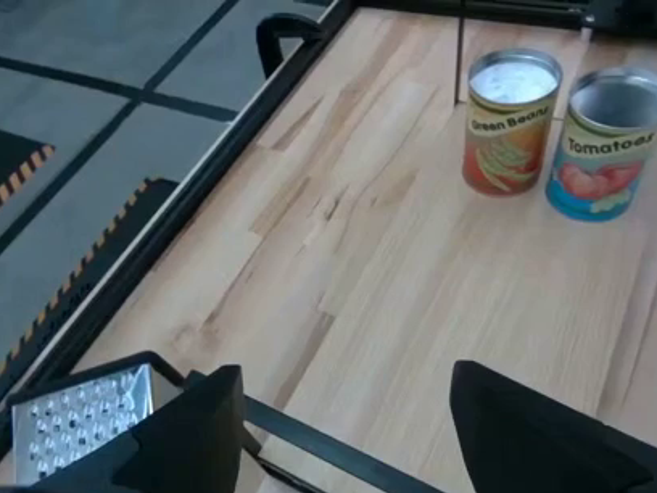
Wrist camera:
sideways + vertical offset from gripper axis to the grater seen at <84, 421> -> 17.3 cm left, then 16.8 cm down
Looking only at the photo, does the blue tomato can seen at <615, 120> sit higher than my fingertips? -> yes
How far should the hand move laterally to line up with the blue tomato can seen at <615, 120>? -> 20.9 cm right
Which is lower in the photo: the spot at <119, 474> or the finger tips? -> the spot at <119, 474>
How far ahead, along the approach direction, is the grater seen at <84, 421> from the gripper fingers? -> 24.0 cm
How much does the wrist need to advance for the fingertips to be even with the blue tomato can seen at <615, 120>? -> 28.2 cm
